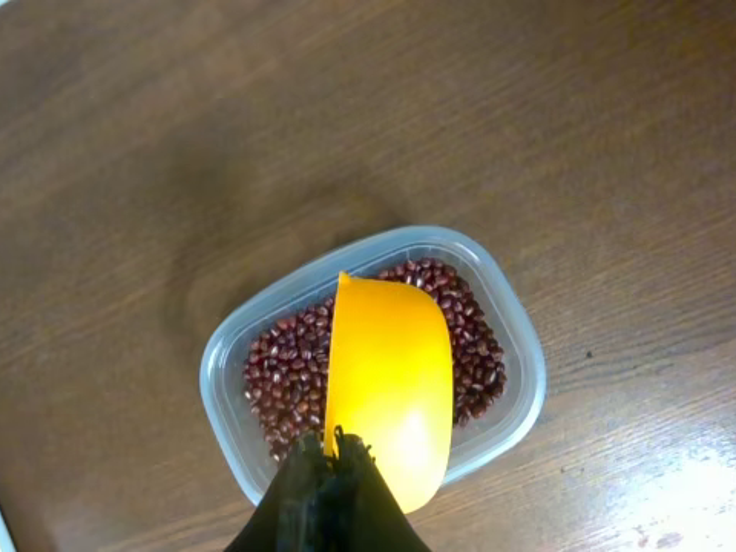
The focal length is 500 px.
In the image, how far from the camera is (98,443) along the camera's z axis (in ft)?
1.064

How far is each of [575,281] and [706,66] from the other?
148mm

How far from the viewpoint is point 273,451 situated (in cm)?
26.4

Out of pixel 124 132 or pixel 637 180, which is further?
pixel 124 132

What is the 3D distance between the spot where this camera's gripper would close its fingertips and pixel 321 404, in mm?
174

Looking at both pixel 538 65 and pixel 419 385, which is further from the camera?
pixel 538 65

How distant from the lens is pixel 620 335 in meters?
0.301

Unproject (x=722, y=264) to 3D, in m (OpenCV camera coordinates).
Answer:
(0.203, -0.007, 0.298)

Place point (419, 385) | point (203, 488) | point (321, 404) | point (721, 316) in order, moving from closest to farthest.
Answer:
point (419, 385)
point (321, 404)
point (721, 316)
point (203, 488)

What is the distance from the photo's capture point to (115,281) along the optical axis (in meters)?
0.329

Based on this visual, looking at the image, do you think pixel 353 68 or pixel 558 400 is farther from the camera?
pixel 353 68

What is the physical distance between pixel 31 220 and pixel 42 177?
0.104 ft

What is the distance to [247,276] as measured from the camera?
0.321m

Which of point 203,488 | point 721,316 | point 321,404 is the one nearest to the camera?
point 321,404

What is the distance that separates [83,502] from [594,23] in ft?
1.485

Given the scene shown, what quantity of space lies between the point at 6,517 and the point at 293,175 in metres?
0.309

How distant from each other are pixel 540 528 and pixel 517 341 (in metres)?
0.137

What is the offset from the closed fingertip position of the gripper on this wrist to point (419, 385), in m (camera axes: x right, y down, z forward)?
(0.018, -0.010, 0.018)

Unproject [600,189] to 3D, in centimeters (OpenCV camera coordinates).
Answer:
(13.8, -5.2, 30.6)

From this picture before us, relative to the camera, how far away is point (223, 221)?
0.325 m

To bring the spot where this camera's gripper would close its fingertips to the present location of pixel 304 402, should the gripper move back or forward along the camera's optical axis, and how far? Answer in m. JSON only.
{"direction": "forward", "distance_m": 0.170}

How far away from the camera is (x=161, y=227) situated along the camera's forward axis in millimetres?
329

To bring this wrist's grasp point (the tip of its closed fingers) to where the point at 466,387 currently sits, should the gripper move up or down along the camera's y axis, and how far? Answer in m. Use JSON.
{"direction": "down", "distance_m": 0.023}

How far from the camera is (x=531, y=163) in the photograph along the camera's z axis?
12.20 inches

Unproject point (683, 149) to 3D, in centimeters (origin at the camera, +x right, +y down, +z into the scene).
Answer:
(18.5, -7.5, 30.3)

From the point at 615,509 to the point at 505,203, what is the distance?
0.190m

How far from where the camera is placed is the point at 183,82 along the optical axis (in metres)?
0.333
